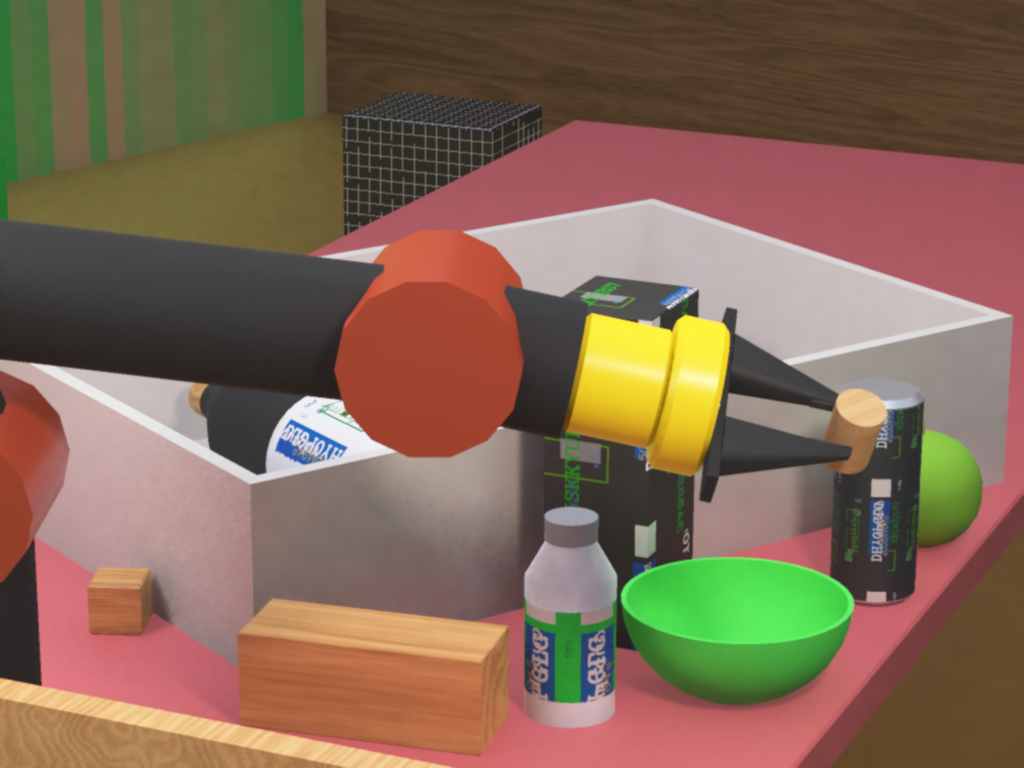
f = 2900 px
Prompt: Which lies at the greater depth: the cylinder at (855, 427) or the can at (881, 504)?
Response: the can

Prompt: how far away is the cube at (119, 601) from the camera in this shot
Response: 1.74 meters

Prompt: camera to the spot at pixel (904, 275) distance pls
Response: 2.52 meters

